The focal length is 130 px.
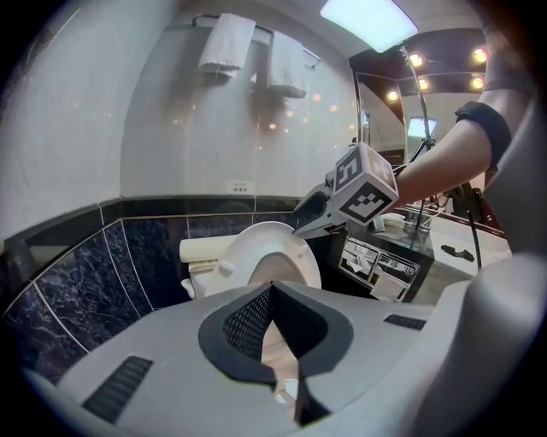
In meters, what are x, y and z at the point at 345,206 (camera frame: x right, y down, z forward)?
(0.096, -0.013, 0.152)

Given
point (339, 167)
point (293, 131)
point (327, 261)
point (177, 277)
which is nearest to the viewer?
point (339, 167)

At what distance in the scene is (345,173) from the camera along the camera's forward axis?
154 mm

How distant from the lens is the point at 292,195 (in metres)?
0.554

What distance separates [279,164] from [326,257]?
19.73 inches

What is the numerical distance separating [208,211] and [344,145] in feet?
2.611

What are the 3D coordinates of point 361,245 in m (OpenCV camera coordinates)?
(0.365, 0.114, 0.453)

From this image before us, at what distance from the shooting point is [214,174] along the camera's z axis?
15.39 inches

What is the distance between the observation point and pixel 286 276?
318 millimetres

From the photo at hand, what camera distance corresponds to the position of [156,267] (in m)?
0.359

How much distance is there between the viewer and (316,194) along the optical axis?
0.255m

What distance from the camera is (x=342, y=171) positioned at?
164 millimetres

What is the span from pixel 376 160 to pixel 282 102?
49.7cm

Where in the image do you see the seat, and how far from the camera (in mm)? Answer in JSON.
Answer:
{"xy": [261, 247], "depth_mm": 299}

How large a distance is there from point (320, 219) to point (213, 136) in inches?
15.75

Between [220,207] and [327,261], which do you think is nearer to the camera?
[220,207]

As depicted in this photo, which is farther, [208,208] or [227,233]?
[227,233]

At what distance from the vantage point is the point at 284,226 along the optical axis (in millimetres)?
323
